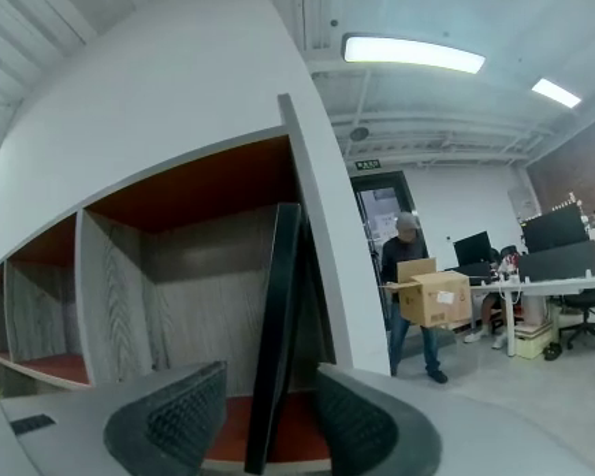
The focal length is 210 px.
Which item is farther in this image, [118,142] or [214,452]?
[118,142]

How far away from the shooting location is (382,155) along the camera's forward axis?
3.011 m

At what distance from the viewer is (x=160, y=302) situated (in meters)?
0.267

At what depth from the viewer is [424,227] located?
3.063m

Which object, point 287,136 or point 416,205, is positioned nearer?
point 287,136

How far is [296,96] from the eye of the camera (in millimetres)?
355

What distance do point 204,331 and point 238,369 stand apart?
0.241 feet

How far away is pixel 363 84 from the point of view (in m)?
1.601

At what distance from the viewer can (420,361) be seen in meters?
2.000

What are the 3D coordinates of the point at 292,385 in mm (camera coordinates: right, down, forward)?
(-4, 193, 231)

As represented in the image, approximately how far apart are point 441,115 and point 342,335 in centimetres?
308.1

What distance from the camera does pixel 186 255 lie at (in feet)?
0.927

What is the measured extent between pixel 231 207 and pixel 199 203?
0.046 m

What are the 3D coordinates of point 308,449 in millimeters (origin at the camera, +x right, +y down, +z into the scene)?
(14, 176, 122)

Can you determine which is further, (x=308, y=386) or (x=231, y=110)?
(x=231, y=110)

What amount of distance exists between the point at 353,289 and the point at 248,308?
0.473ft

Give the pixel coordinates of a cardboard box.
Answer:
(424,298)

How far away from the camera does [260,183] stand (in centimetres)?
23.5
